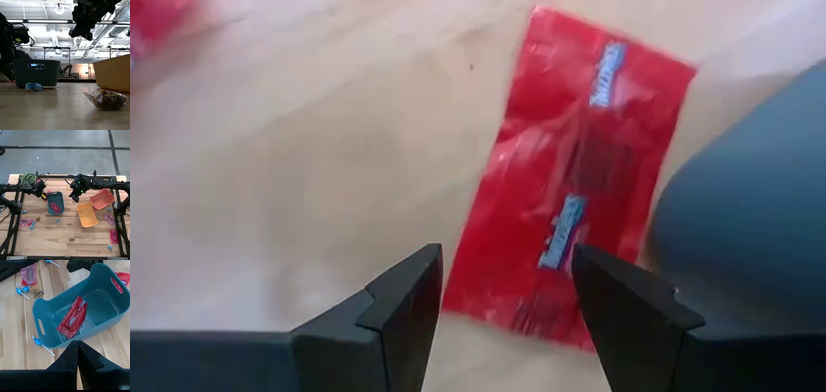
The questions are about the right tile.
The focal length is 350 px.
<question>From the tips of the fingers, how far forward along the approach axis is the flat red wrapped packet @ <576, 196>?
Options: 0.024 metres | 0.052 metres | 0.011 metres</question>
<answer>0.024 metres</answer>
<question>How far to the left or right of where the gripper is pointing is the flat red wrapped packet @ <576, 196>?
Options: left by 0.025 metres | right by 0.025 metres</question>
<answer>right by 0.025 metres</answer>
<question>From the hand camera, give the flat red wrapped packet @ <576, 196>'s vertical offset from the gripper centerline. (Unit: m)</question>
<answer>Up by 0.013 metres.</answer>
